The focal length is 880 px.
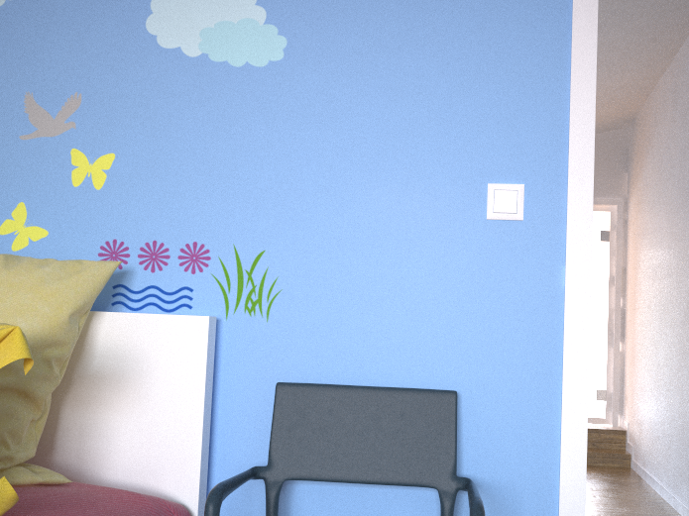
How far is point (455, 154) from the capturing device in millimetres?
1949

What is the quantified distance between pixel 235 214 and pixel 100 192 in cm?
33

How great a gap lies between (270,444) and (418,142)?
737mm

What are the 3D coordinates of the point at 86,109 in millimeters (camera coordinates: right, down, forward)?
(-609, -352, 2105)

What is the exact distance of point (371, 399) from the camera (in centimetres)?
188

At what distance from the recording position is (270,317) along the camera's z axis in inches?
78.2

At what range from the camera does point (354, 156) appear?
6.51 ft

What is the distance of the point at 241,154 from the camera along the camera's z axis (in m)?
2.03

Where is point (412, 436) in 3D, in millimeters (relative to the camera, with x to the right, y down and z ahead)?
(145, 377, 1845)

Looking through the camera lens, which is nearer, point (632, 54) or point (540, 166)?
point (540, 166)

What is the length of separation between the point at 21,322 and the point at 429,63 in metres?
1.03

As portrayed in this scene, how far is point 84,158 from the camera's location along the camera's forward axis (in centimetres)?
209

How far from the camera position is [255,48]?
205 cm

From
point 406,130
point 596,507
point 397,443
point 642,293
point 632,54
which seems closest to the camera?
point 397,443

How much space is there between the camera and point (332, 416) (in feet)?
6.15

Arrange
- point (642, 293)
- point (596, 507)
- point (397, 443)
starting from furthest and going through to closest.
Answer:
point (642, 293) > point (596, 507) > point (397, 443)

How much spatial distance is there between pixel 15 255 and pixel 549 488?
133 cm

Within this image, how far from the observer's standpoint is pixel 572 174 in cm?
189

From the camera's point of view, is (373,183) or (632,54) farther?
(632,54)

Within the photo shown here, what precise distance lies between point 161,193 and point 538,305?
90 centimetres

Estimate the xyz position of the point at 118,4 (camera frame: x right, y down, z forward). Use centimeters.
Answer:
(-54, -60, 212)

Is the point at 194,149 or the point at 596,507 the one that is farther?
the point at 596,507
